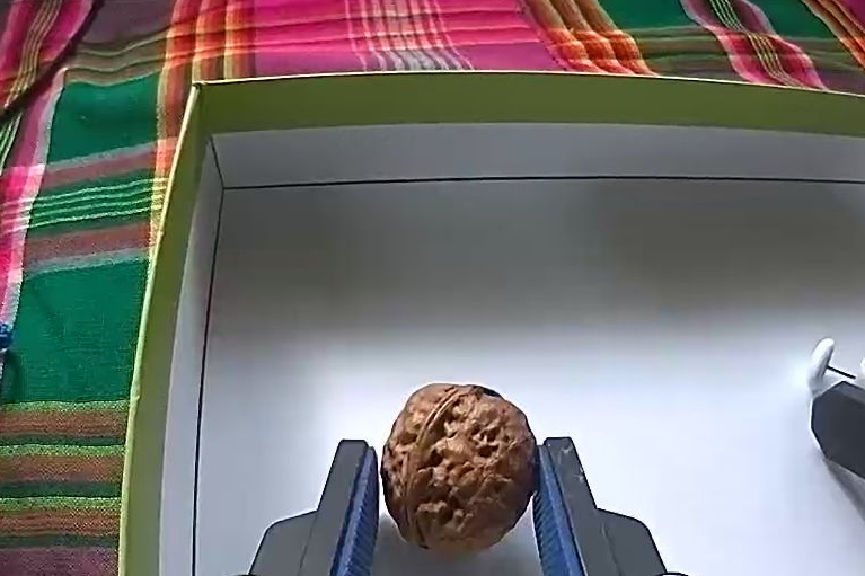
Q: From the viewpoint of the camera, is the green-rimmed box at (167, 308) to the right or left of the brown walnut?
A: left
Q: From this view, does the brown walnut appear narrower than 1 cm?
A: no
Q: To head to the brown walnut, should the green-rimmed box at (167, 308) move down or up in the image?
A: down
